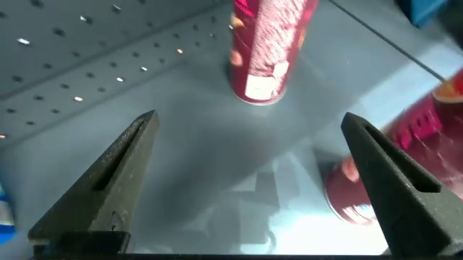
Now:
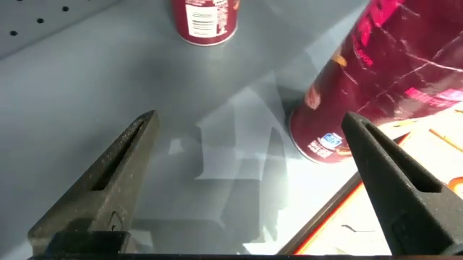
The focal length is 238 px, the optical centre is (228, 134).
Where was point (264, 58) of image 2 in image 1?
[306, 120]
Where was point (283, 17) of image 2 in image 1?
[323, 82]
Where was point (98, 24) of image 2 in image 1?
[165, 81]
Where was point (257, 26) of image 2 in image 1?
[301, 90]
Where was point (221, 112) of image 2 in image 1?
[268, 168]
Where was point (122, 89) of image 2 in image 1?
[183, 141]
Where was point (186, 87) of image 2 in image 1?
[237, 142]
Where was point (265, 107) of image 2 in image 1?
[307, 167]
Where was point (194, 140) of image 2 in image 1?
[244, 193]
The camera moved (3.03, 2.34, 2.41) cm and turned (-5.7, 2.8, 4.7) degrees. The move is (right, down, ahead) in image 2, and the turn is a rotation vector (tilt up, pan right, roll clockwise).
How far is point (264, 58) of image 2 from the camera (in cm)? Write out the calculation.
Match in image 1: (306, 120)
Lens distortion: small
Without the rotation = (306, 120) rotated by (5.7, -2.8, -4.7) degrees = (292, 91)
Shift in y = 91 - 58 = 33 px
Pixels from centre = 91 - 134 = -43 px
Depth = (focal length * move down - pixels from centre * move ahead) / shift = (238 * 2.34 - (-43) * 2.41) / 33 = (556.92 - (-103.63)) / 33 = 660.55 / 33 = 20.0 cm
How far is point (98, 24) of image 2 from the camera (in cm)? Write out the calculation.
Match in image 1: (165, 81)
Lens distortion: small
Without the rotation = (165, 81) rotated by (5.7, -2.8, -4.7) degrees = (145, 61)
Shift in x = 145 - 98 = 47 px
Pixels from centre = 145 - 228 = -83 px
Depth = (focal length * move right - pixels from centre * move ahead) / shift = (238 * 3.03 - (-83) * 2.41) / 47 = (721.14 - (-200.03)) / 47 = 921.17 / 47 = 19.6 cm
